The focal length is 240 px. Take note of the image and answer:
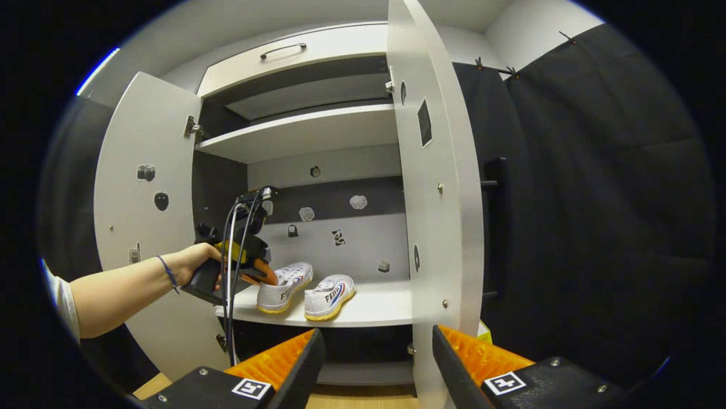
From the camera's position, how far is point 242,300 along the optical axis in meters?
0.513

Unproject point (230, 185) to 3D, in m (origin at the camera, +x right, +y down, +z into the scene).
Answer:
(-0.414, -0.077, 0.626)

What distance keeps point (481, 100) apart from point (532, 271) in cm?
92.8

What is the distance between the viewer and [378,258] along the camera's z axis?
0.700m

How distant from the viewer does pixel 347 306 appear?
471mm

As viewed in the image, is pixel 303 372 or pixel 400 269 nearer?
pixel 303 372

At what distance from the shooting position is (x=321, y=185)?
28.23 inches

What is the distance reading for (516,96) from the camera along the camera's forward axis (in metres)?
0.851

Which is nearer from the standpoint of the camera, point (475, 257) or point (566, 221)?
point (475, 257)

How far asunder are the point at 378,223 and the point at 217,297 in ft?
1.684

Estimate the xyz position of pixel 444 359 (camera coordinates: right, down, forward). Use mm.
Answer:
(48, 105, 100)

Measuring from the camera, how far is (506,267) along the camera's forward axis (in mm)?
755

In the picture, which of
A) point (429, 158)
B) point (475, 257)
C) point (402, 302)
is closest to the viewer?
point (475, 257)

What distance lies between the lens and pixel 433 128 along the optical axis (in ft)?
0.531

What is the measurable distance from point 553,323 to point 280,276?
3.701ft

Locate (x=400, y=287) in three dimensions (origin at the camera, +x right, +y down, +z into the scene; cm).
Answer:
(10.1, 25.3, 56.9)

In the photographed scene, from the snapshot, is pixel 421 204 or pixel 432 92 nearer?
pixel 432 92

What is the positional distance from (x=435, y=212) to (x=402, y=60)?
226mm

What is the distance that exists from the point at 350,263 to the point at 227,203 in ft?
1.453

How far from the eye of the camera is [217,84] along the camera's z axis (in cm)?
43.8

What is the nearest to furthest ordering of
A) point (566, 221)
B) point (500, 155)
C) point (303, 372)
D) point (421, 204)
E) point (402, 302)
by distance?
point (303, 372), point (421, 204), point (402, 302), point (566, 221), point (500, 155)

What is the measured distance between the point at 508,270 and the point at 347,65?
38.43 inches

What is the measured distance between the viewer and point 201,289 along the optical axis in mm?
272
